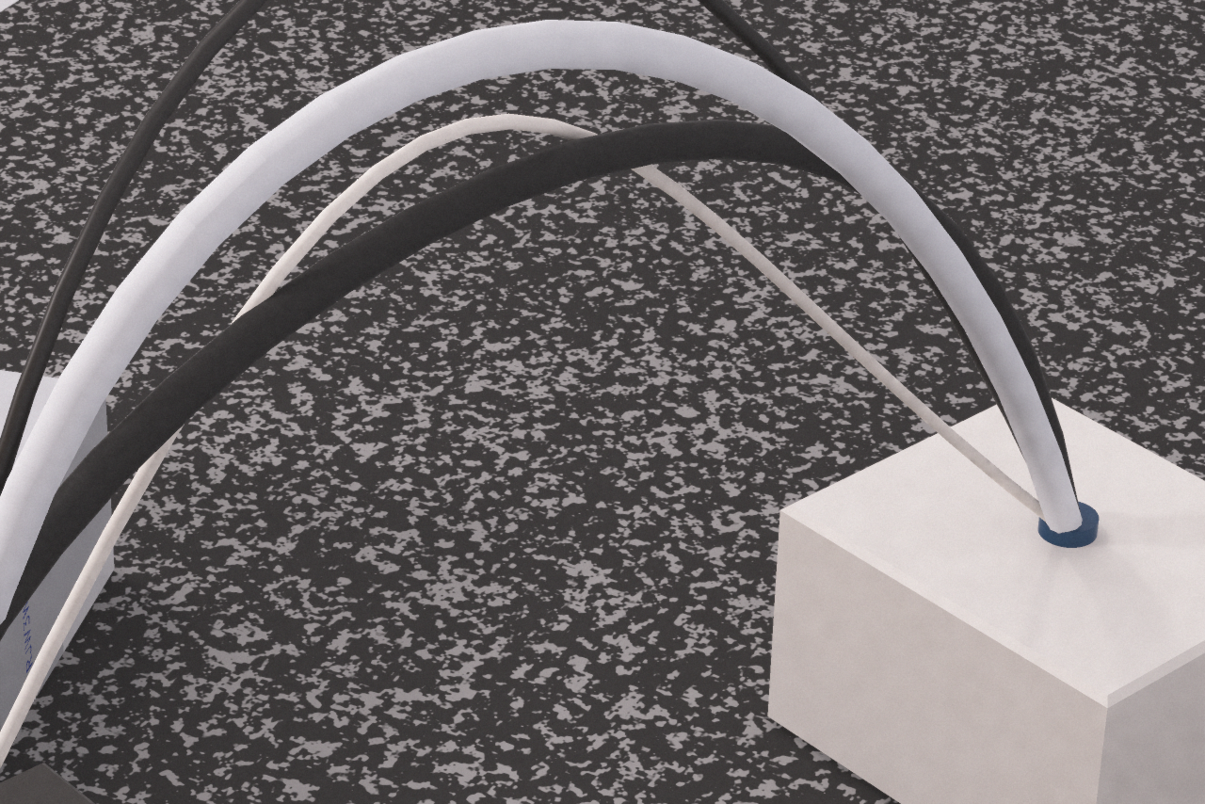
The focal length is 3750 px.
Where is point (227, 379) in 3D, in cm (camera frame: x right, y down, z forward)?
(-7.3, -0.4, 72.7)

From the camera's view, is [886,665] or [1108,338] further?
[1108,338]

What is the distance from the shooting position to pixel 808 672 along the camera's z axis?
1026 millimetres

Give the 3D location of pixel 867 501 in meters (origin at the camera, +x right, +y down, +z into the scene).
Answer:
(0.072, 0.027, 1.012)

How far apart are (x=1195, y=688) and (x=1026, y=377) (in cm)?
9.9

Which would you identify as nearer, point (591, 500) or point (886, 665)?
point (886, 665)

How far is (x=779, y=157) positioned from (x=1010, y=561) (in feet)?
0.594

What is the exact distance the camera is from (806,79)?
1390 mm

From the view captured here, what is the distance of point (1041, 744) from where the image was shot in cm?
96.1

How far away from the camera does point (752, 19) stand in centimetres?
143.3

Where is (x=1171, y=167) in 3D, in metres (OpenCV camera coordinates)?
(0.203, -0.084, 1.338)

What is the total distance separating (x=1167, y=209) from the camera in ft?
4.302

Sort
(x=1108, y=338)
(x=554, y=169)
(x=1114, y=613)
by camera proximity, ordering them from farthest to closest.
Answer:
(x=1108, y=338), (x=1114, y=613), (x=554, y=169)

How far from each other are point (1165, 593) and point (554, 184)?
26.5 centimetres

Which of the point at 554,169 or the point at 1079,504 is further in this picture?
the point at 1079,504

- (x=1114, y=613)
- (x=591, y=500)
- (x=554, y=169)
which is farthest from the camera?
(x=591, y=500)

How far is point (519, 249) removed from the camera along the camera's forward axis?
1274 mm

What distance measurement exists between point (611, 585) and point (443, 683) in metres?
0.070

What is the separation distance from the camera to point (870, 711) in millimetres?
1010

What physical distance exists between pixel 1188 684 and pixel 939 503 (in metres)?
0.091

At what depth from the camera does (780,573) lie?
3.346 feet

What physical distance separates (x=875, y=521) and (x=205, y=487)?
0.783 feet

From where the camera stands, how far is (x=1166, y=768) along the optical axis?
0.970 m
